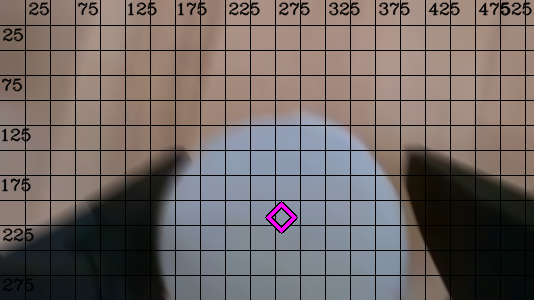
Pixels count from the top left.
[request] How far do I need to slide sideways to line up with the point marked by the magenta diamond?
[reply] left 0.8 cm
